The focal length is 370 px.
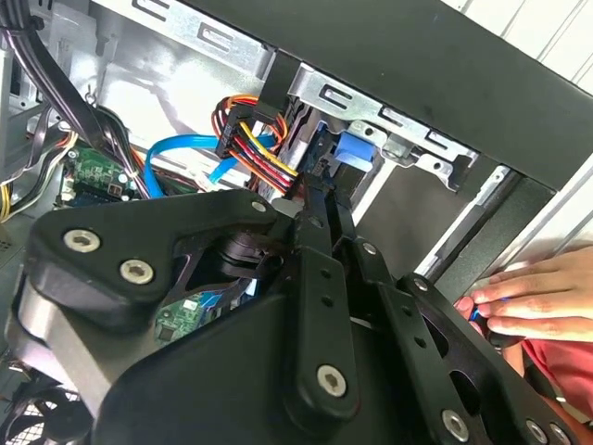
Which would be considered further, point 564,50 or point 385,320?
point 564,50

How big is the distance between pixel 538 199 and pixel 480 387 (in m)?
0.100

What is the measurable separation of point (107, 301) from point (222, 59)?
0.096m

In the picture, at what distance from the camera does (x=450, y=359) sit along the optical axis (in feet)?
0.334

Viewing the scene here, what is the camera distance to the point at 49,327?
69 millimetres

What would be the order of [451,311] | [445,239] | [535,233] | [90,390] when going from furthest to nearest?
[535,233] > [445,239] > [451,311] > [90,390]

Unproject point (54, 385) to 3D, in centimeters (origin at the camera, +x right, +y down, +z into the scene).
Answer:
(-23.2, 15.9, 35.1)

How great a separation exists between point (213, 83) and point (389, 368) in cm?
26.9

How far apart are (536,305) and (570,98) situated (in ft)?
0.929

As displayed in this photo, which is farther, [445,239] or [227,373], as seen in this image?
[445,239]

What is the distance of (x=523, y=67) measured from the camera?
0.425 feet

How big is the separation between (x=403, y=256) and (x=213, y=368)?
16.8 cm

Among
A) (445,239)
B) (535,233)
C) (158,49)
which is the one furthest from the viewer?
(535,233)

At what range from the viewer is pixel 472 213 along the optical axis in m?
0.166

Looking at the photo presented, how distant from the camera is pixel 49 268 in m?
0.064

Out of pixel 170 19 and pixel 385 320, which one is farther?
pixel 170 19

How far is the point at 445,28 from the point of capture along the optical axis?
4.83 inches

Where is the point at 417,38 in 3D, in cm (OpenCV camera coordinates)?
(4.2, -6.2, 12.4)

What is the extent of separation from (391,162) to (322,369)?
0.121 meters

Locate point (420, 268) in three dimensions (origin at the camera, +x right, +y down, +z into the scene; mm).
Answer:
(62, 24, 182)

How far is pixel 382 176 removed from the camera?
0.555ft

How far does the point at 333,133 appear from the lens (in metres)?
0.163

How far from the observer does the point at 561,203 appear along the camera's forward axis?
0.364m
